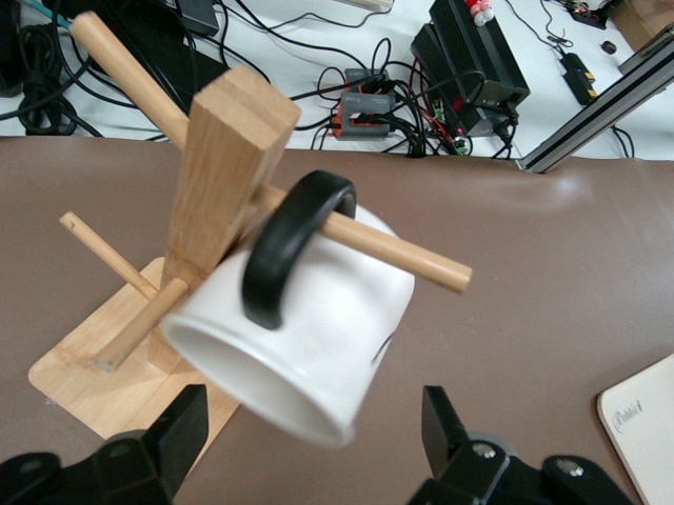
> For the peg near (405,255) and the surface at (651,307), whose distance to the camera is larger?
surface at (651,307)
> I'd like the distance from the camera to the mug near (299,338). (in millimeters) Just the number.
151
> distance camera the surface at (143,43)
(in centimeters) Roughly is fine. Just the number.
52
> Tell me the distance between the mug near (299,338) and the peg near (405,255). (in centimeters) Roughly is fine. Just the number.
5
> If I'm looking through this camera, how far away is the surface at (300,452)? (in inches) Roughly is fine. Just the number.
16
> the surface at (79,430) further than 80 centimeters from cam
no
